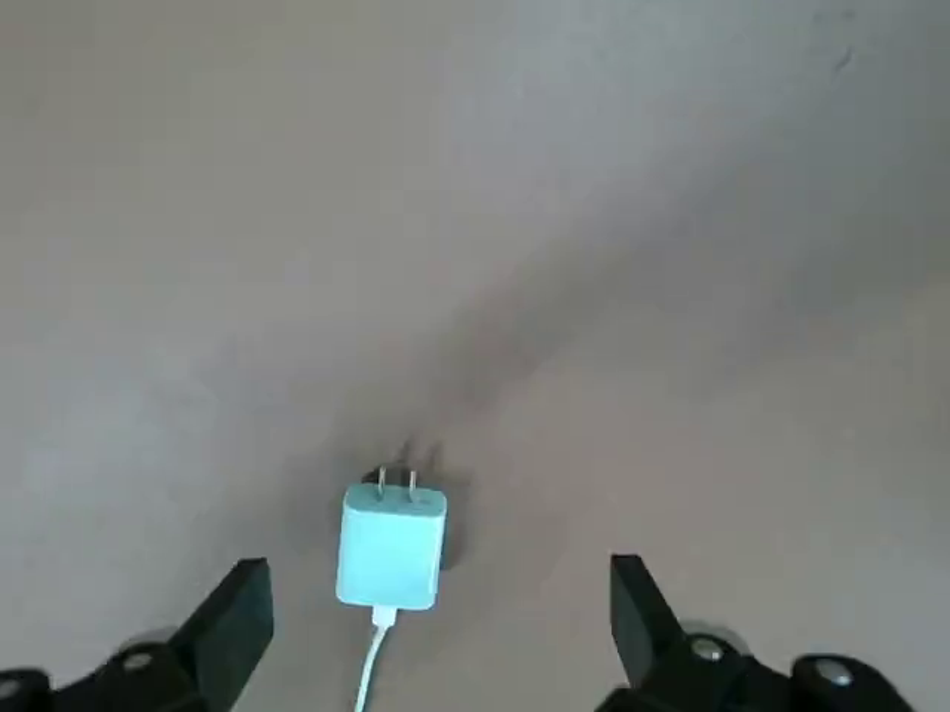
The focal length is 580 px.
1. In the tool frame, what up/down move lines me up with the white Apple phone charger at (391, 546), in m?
Down: 0.030m
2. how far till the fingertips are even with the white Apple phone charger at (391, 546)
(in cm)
7.3cm
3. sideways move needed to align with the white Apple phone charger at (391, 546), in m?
Left: 0.026m
